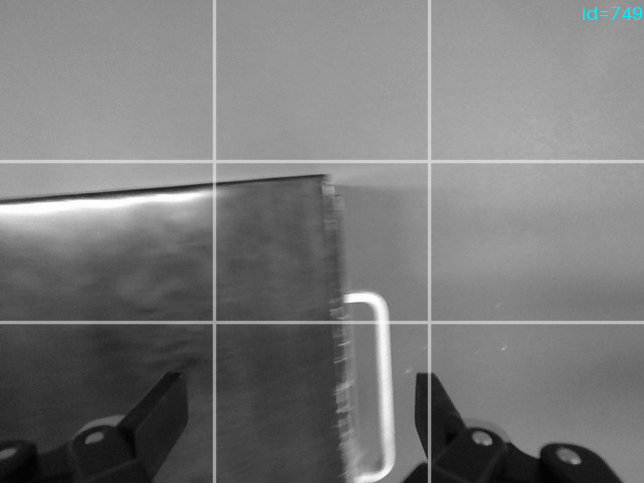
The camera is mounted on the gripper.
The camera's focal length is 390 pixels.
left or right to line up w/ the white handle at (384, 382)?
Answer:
Right.
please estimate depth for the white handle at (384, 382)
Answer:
48.4cm.
